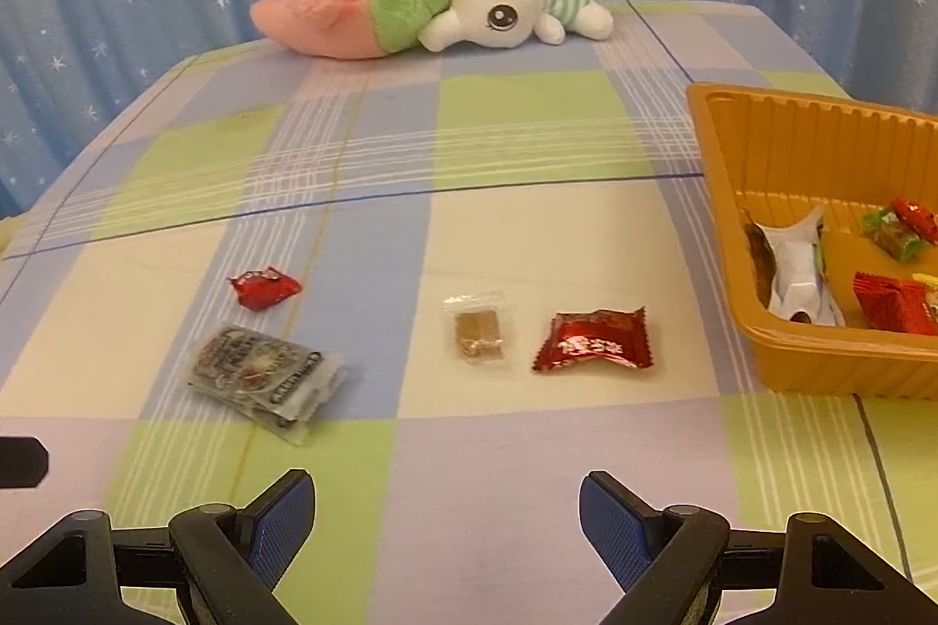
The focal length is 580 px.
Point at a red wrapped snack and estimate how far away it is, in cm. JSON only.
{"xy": [593, 340], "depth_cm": 25.4}
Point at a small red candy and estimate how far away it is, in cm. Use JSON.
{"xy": [263, 287], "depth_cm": 31.7}
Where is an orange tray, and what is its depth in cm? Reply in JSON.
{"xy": [720, 178], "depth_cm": 24.0}
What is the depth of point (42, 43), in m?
0.700
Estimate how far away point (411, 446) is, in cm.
25.0
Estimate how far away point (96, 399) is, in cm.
29.8
